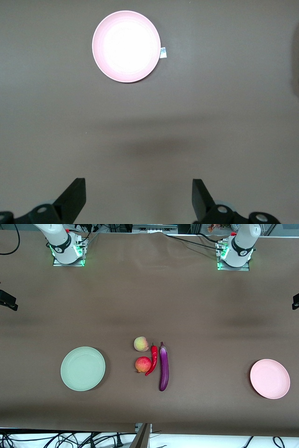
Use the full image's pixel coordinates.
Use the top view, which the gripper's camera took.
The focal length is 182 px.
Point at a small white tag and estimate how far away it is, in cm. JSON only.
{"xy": [163, 51], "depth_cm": 53.7}
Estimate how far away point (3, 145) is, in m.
0.612
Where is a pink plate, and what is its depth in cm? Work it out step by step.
Pixel: (127, 45)
Edge pixels: (126, 10), (126, 82)
Size in pixels = 82 - 10 = 72 px
True size ~ 20.1 cm
Distance from the camera = focal length * true size / size in pixels = 182 * 20.1 / 72 = 50.8 cm
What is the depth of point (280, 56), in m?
0.526
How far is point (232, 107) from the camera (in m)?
0.558
